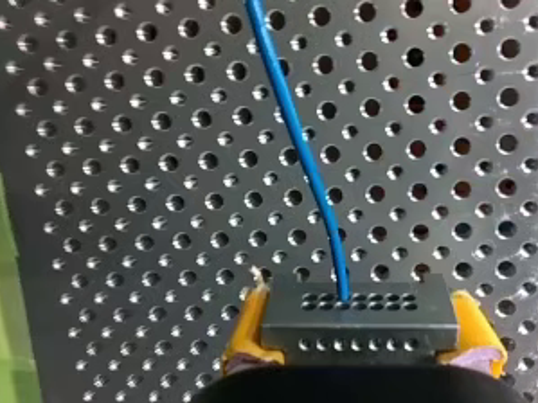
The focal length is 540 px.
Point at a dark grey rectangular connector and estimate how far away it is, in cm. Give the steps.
Position in the image: (393, 326)
Edges: (263, 321), (455, 319)
Apparent size = √((455 − 263)² + (321 − 319)²) = 192 px
Real size ≈ 4.0 cm
Depth = focal length × real size / apparent size = 540 × 4.0 / 192 = 11.2 cm
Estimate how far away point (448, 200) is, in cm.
25.4
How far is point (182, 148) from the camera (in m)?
0.26
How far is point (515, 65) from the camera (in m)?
0.23
